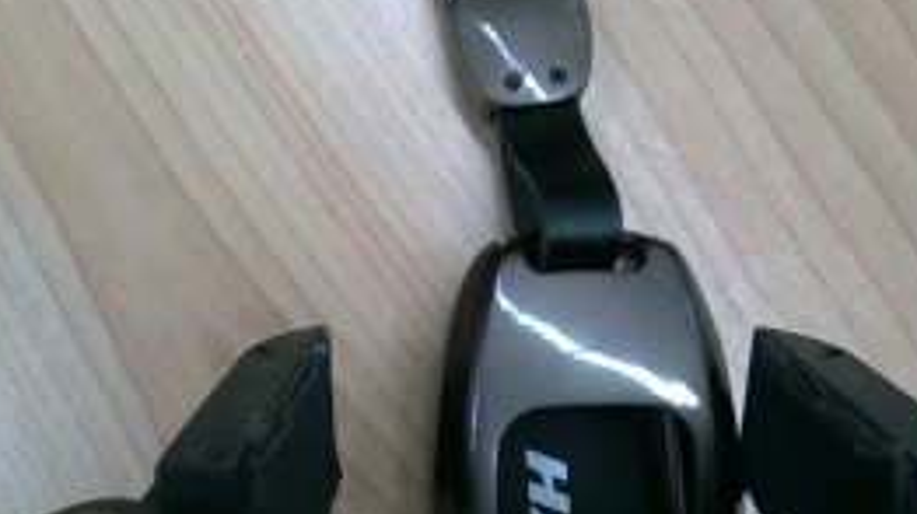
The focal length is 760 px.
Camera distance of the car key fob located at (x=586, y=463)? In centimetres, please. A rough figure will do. approx. 10 cm
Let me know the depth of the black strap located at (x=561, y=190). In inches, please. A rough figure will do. approx. 4 in
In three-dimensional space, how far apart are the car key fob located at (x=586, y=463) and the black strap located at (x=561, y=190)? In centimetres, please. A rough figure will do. approx. 4 cm
